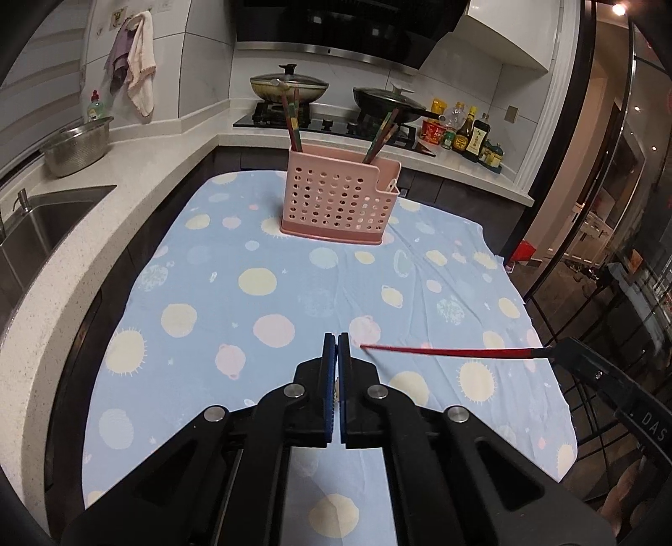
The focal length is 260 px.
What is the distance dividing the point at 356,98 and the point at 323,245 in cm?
83.1

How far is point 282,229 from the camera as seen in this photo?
1.436 ft

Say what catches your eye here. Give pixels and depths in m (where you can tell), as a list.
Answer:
- steel bowl (78, 145)
- red chopstick (453, 353)
- sink (38, 223)
- cloth (269, 303): 0.322 m
- pink perforated utensil holder (338, 200): 0.398 m

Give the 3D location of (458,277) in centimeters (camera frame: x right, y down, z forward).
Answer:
(22.8, 1.0, 44.4)

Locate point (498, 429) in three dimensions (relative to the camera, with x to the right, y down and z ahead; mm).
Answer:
(205, 199, 234)

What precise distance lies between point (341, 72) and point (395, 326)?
126.3 cm

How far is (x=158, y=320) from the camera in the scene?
0.859ft

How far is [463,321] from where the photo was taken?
0.366 metres

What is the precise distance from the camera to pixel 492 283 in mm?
457

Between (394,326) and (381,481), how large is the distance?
0.201 meters

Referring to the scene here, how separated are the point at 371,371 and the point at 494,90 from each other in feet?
5.711

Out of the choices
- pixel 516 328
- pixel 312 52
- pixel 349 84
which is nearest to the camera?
pixel 516 328

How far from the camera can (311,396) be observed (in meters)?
0.079

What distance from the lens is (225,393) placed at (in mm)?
225

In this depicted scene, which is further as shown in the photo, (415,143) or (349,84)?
(349,84)

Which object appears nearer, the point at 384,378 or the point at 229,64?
the point at 384,378

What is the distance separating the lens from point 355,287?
37.4 centimetres

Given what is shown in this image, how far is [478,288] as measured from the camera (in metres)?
0.434
